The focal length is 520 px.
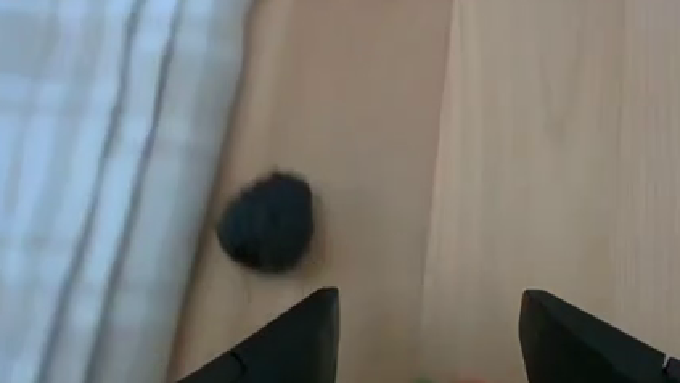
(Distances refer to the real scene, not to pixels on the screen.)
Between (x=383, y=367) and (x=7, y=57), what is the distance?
114mm

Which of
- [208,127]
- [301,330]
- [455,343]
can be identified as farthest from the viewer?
[208,127]

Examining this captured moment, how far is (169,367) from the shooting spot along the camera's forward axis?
0.406 feet

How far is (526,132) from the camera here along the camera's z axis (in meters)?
0.121

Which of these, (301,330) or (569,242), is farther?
(569,242)

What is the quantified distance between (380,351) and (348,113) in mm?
58

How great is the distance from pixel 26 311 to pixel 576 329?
107 millimetres

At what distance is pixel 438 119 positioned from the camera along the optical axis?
0.126m

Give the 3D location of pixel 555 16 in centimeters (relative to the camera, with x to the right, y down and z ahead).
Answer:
(5.4, -4.3, 12.7)

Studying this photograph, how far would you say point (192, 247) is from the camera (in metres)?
0.129

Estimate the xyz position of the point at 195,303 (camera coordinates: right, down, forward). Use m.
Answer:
(-0.034, 0.027, 0.126)

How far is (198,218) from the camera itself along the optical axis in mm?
130

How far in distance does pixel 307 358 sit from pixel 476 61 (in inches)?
3.36

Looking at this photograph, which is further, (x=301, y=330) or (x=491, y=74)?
(x=491, y=74)

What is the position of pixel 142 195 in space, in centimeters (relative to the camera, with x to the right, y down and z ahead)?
(-4.4, 0.1, 12.2)

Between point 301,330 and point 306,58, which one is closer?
point 301,330

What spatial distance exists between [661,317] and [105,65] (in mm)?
137

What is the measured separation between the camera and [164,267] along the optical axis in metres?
0.125

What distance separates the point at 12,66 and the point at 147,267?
57 mm

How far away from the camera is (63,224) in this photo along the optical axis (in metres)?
0.116

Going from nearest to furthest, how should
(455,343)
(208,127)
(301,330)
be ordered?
1. (301,330)
2. (455,343)
3. (208,127)

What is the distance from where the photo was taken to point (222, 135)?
0.445 feet

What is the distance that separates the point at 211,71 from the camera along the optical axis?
13.6 centimetres
